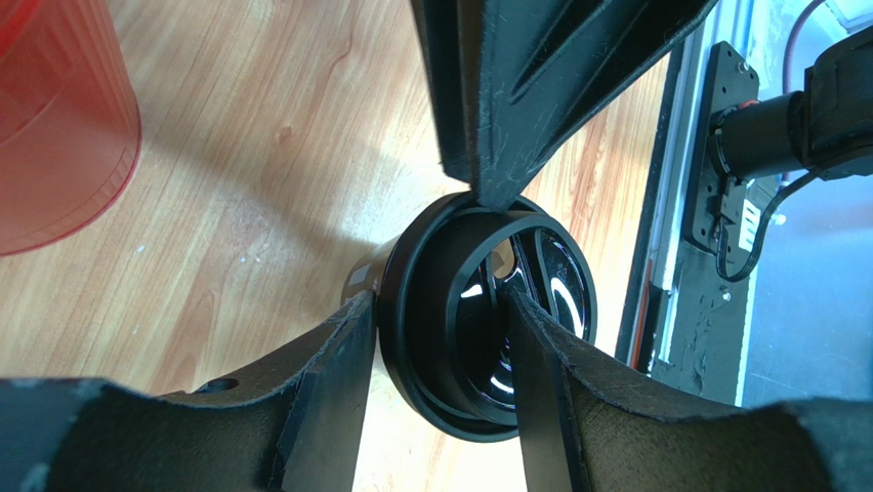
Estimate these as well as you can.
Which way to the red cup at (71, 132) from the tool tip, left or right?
Aligning the TCP with the red cup at (71, 132) requires a shift to the left.
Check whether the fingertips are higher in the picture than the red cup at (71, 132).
No.
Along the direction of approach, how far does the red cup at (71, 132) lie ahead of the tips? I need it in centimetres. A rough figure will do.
Depth-wise, along the approach, the red cup at (71, 132) lies in front of the fingers by 1 cm.
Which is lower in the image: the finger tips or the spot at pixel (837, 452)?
In the image, the spot at pixel (837, 452) appears lower than the finger tips.
